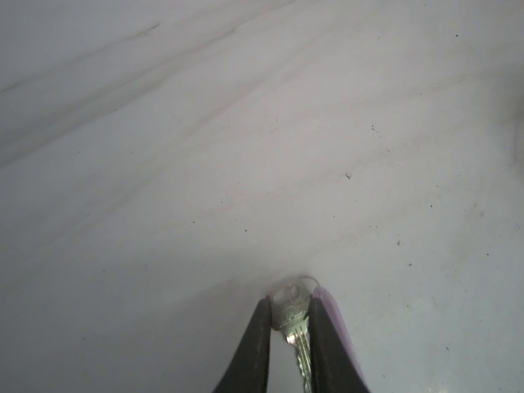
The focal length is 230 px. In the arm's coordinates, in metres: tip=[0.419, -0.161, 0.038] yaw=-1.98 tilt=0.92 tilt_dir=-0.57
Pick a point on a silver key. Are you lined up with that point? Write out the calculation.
Silver key: at (290, 298)
Where the gripper would land if lowered straight down: (277, 311)
Error right in the picture ~ 0.007 m
Error up in the picture ~ 0.005 m
Picture right, in the arm's axes = (cos(yaw), sin(yaw)) = (cos(-1.98), sin(-1.98)) = (-0.398, -0.917)
Picture up, in the arm's axes = (-sin(yaw), cos(yaw)) = (0.917, -0.398)
Move = error right * picture right + error up * picture up = 0.007 * (-0.398, -0.917) + 0.005 * (0.917, -0.398) = (0.002, -0.008) m
Target = tip + move = (0.419, -0.161) + (0.002, -0.008) = (0.421, -0.169) m
Length of the move = sqrt(0.002**2 + (-0.008)**2) = 0.008 m
Lined up (within 0.02 m)? 0.008 < 0.02, so yes
